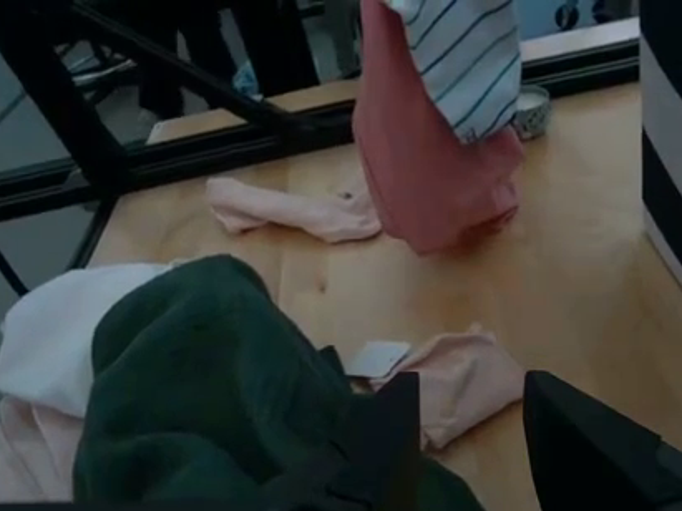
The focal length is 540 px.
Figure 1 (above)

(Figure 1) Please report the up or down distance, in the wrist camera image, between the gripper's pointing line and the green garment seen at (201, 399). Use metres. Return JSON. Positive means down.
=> {"down_m": 0.077}
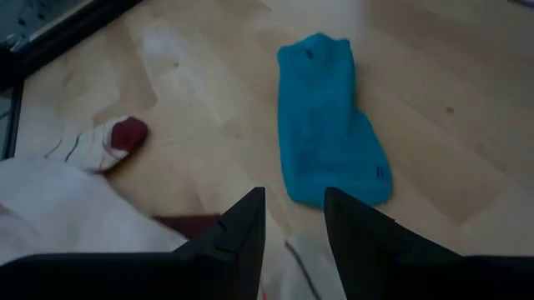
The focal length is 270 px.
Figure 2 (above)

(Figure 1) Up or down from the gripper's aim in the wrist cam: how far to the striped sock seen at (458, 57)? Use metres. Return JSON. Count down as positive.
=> {"down_m": -0.079}
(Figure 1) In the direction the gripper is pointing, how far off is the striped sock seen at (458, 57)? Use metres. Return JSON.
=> {"result_m": 0.262}
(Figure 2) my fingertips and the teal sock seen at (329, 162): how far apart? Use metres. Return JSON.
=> {"result_m": 0.088}
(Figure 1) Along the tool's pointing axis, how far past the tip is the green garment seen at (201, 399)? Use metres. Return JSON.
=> {"result_m": 0.124}
